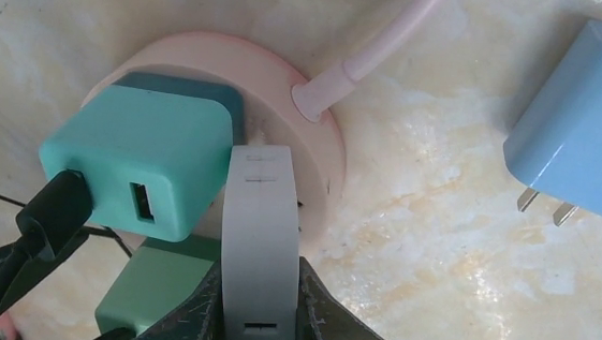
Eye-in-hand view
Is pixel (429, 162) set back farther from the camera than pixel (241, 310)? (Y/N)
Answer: Y.
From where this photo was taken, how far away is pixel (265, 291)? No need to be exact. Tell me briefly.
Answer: Pixel (265, 291) is at a depth of 4 inches.
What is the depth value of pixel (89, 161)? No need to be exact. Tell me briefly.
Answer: The depth of pixel (89, 161) is 4 inches.
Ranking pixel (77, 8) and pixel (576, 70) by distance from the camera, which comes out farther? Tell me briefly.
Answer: As for pixel (77, 8) and pixel (576, 70), the farther away is pixel (77, 8).
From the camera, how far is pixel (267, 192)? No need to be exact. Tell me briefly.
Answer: Pixel (267, 192) appears at a camera distance of 4 inches.
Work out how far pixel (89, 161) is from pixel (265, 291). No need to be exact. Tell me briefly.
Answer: A string stretched from pixel (89, 161) to pixel (265, 291) would measure 2 inches.
